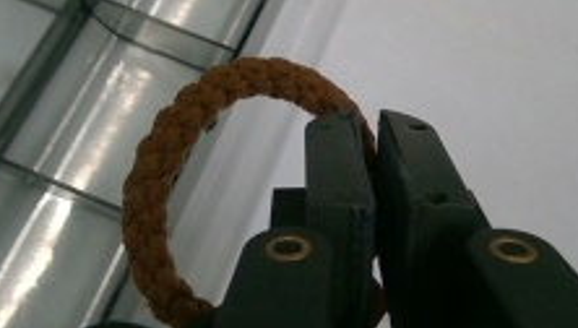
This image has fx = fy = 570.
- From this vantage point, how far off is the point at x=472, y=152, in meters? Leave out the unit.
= 0.205
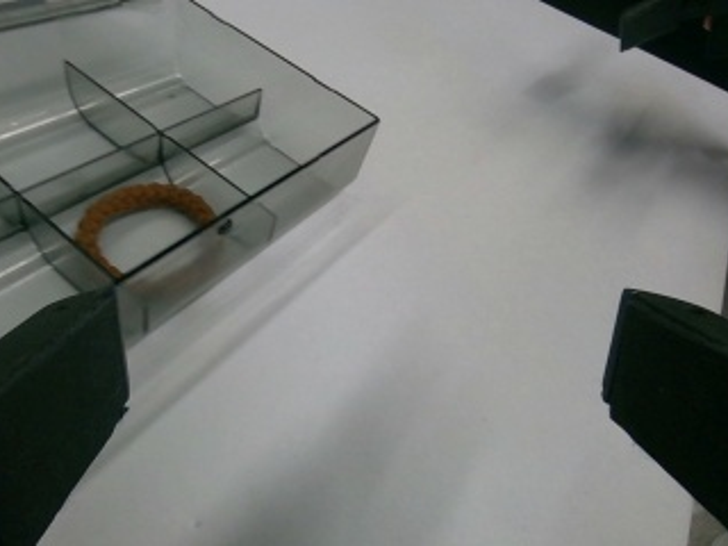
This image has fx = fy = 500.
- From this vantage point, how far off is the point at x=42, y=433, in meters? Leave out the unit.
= 0.060
